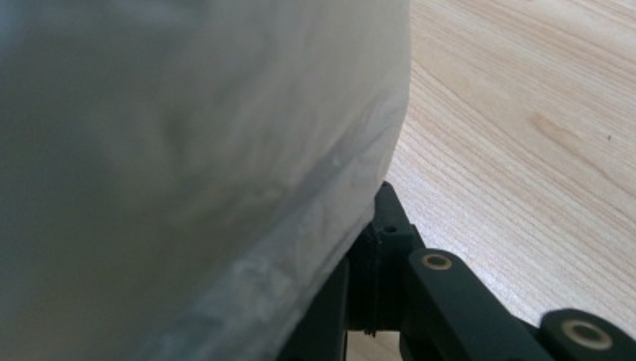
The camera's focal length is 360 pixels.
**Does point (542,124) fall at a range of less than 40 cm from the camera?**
Yes

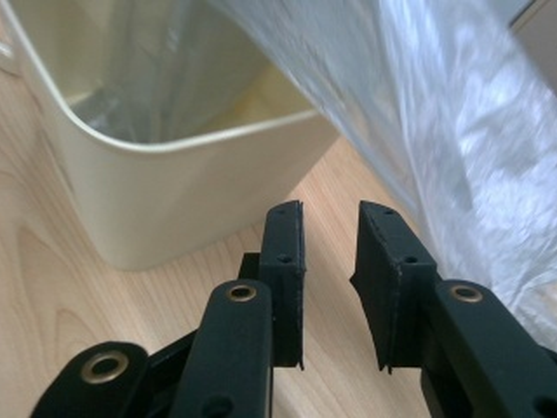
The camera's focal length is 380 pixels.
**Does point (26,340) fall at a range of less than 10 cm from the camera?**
No

